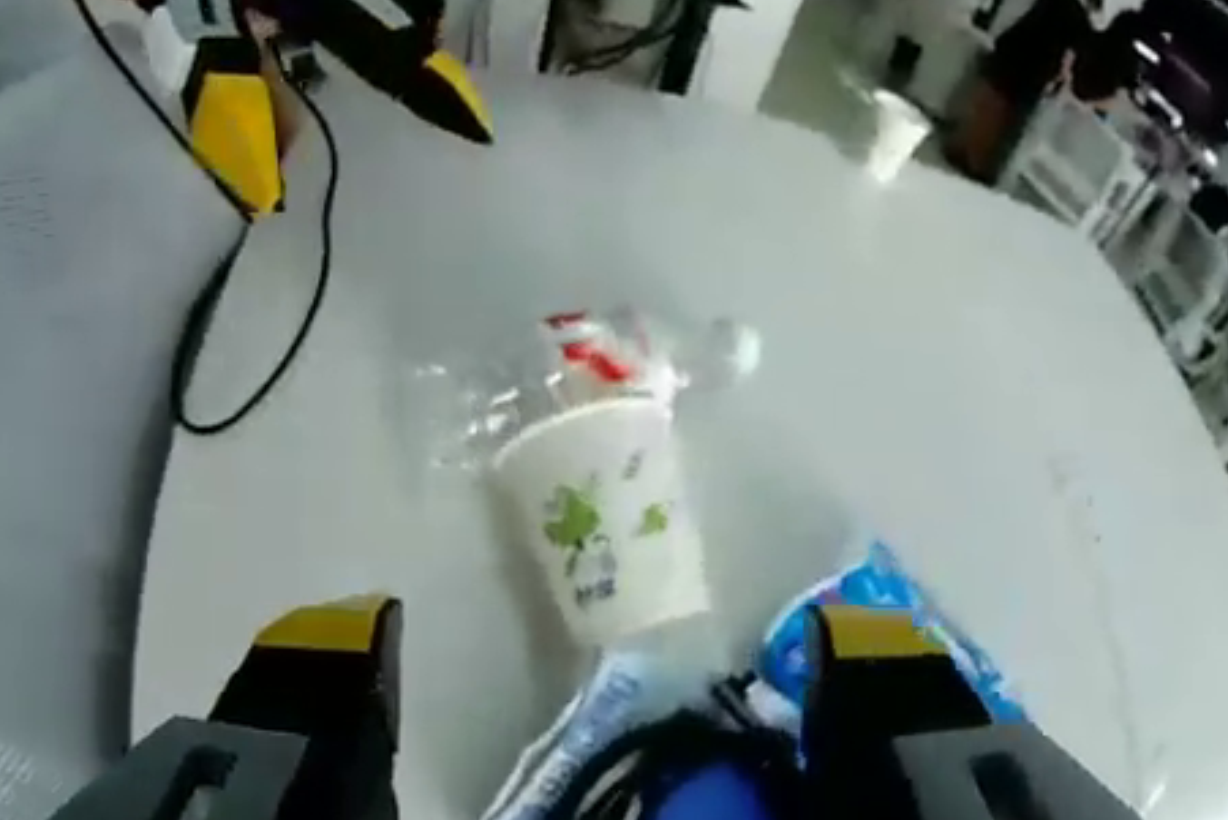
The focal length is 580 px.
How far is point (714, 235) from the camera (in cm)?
40.3
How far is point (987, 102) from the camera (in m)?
2.362
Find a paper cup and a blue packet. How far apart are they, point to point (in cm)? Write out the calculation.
Paper cup: pixel (592, 480), depth ~ 19.6 cm
Blue packet: pixel (875, 587), depth ~ 20.4 cm
Gap in the image plane ~ 12.8 cm
Depth gap = 20.4 - 19.6 = 0.8 cm
Straight-line distance = sqrt(gap in the image plane**2 + depth gap**2) = sqrt(12.8**2 + 0.8**2) = 12.8 cm
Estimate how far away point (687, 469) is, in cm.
27.6
